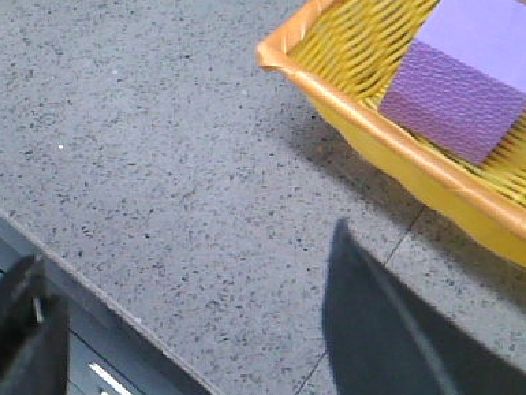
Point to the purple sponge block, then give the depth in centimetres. <476, 70>, 31.6 centimetres
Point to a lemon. This photo doesn't show any lemon.
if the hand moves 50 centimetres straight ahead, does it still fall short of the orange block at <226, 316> This image doesn't seem to have an orange block in it.
